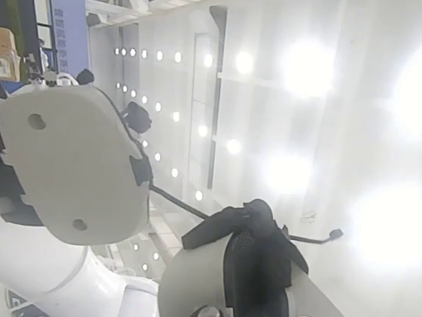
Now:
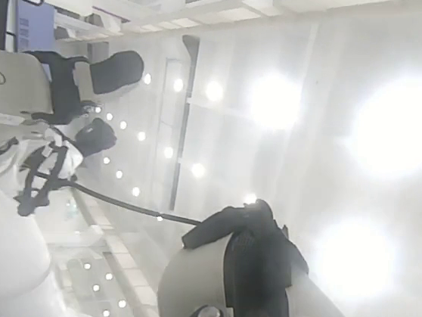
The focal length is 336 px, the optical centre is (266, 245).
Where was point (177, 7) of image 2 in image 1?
out of view
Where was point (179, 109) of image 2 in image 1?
[211, 85]
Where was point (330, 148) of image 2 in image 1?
[368, 113]
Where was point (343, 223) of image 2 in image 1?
[385, 192]
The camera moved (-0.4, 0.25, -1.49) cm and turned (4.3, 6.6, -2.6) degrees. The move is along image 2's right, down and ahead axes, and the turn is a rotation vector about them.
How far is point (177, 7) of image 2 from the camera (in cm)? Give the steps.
In image 1: out of view, so can't triangulate
Depth by eye ≈ 566.8 cm
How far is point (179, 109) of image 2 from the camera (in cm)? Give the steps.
In image 1: (211, 85)
Lens distortion: small
Without the rotation = (211, 85) rotated by (-4.3, -6.6, 2.6) degrees = (180, 108)
Shift in x = 180 - 179 = 1 px, too small to triangulate
Depth by eye ≈ 602.5 cm
